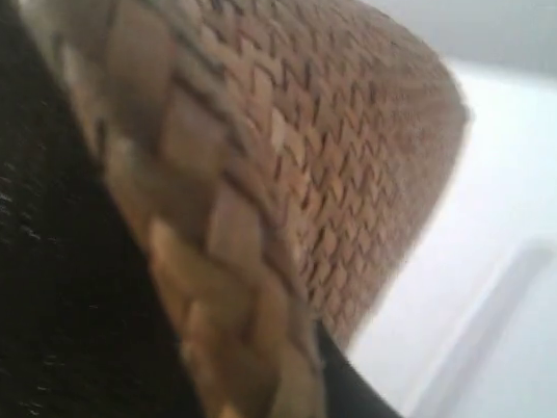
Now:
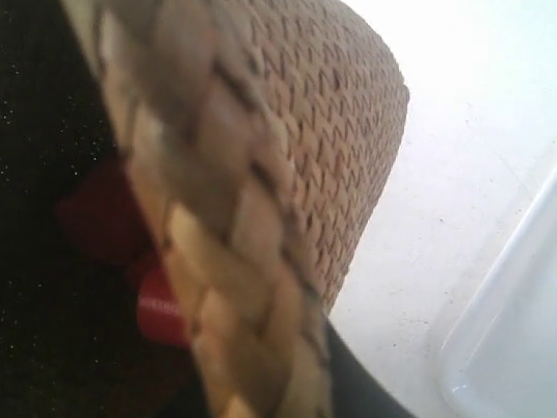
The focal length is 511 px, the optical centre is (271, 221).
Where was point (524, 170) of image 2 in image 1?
[465, 280]
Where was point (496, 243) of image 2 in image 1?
[445, 340]
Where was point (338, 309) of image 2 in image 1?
hidden
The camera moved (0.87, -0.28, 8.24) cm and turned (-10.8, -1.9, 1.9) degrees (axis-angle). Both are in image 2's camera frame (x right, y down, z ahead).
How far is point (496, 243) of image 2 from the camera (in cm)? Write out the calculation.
Same point in image 1: (445, 340)
Lens distortion: small
With the camera's turn undone = (445, 340) rotated by (10.8, 1.9, -1.9) degrees = (462, 236)
Shift in x = 462 − 496 = -34 px
Pixels from centre = 462 − 271 = 191 px
Depth = (focal length × move right − pixels from centre × move ahead) ÷ shift = (511 × 0.87 − 191 × 8.24) ÷ (-34) = (444.57 − 1573.84) ÷ (-34) = -1129.27 ÷ (-34) = 33.2 cm
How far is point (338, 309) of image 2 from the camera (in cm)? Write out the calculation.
Same point in image 1: hidden, so can't triangulate
Depth by eye ≈ 35.0 cm
